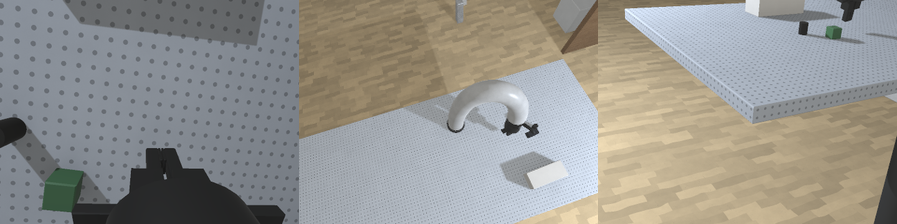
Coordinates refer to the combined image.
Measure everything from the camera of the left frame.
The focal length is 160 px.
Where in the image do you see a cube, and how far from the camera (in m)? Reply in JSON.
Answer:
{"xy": [62, 189], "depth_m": 0.133}

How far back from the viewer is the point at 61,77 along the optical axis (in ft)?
0.476

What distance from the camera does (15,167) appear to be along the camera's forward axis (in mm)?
149

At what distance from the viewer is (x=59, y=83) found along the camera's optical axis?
0.477 feet

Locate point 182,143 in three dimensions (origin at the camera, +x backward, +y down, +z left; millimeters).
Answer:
(-174, 34, -35)

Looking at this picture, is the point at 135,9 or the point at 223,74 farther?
the point at 223,74

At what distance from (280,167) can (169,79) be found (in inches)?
6.63

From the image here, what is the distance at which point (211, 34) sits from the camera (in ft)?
0.534

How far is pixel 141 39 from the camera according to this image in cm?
15.2

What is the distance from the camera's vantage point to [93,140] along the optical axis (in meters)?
0.158

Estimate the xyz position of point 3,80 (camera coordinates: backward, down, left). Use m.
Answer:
(-0.137, -0.029, 0.135)

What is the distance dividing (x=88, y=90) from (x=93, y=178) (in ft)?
0.303

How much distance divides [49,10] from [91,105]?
3.62 inches

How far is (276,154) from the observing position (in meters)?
0.194

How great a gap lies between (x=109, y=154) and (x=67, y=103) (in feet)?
0.217

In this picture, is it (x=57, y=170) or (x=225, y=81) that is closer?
(x=57, y=170)

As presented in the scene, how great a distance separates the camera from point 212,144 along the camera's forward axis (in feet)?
0.589
